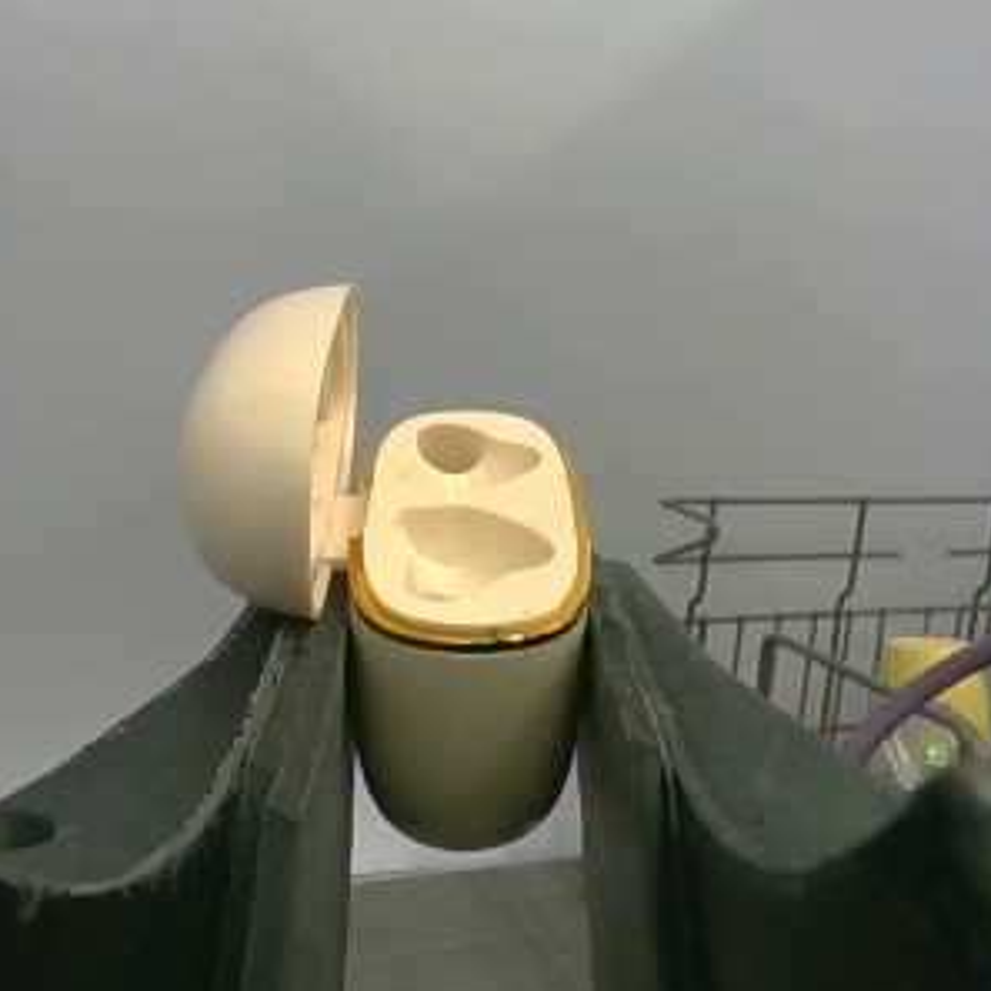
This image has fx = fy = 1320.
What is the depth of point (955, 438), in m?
0.95
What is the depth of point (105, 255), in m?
0.68
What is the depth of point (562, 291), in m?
0.79
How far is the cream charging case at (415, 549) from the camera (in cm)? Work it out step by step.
Physical size ≈ 5.2 cm
Opposite edges: (247, 315), (570, 765)
Apparent size = sqrt((570 - 247)^2 + (765 - 315)^2) = 554 px
Distance = focal length * physical size / apparent size = 1320 * 5.2 / 554 = 12.4 cm
